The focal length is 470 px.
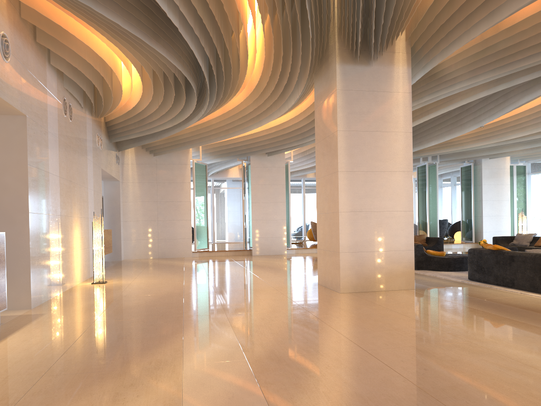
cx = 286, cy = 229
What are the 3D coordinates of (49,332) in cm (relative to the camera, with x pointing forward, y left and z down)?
(486, 246, 106)

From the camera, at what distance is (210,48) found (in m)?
7.11

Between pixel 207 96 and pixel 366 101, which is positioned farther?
pixel 207 96

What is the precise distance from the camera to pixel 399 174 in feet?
24.3

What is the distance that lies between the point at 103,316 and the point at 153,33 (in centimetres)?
375

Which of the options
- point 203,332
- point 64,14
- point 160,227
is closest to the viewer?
point 203,332

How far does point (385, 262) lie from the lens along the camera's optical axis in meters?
7.37

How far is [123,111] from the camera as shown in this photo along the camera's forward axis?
11677mm

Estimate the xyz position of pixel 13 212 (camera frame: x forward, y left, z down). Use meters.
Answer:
(6.26, 3.65, -0.24)

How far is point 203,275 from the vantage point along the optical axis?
401 inches

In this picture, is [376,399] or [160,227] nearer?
[376,399]

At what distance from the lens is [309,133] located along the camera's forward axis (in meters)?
13.2

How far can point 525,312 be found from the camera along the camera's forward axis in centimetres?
546

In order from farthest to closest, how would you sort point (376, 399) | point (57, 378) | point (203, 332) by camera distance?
point (203, 332) > point (57, 378) > point (376, 399)

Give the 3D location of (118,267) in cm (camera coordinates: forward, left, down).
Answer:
(1282, 462, 102)

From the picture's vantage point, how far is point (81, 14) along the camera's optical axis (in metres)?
6.07

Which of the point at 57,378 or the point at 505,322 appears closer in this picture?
the point at 57,378

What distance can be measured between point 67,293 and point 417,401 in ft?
21.8

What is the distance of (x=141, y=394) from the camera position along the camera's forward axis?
301 cm

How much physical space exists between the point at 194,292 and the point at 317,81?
419 cm

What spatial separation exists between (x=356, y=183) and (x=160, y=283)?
4.23 metres

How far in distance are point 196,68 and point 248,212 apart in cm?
956

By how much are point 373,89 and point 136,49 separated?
3687mm
